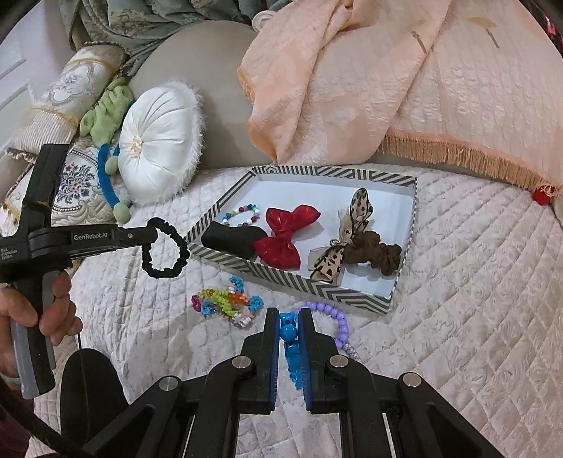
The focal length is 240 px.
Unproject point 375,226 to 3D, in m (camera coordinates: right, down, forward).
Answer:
(0.135, -0.006, 0.321)

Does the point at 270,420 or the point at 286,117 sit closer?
the point at 270,420

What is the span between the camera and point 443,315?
196mm

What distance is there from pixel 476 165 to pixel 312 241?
36.5cm

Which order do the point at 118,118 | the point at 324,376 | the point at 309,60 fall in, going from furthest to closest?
the point at 118,118, the point at 309,60, the point at 324,376

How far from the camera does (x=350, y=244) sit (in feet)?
0.928

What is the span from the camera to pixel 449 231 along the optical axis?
275 mm

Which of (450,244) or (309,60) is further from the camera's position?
(309,60)

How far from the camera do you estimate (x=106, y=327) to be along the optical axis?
321 mm

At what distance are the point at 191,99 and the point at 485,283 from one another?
2.428 ft

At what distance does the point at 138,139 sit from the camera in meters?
0.584

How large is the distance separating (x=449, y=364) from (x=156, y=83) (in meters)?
1.002

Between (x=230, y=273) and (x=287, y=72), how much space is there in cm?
41.0

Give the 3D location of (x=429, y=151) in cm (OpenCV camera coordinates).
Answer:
(27.6, -15.3, 36.5)

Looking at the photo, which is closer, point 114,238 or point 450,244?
point 114,238

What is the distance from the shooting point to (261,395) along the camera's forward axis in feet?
0.190

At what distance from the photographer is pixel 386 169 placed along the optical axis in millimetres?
435

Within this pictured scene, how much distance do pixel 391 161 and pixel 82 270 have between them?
879mm

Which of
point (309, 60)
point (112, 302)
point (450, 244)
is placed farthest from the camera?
point (309, 60)

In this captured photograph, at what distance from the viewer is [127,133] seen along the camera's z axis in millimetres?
606

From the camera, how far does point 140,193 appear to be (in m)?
0.627

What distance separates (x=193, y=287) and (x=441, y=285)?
342mm

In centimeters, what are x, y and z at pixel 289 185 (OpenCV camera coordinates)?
(1.5, -8.6, 46.5)
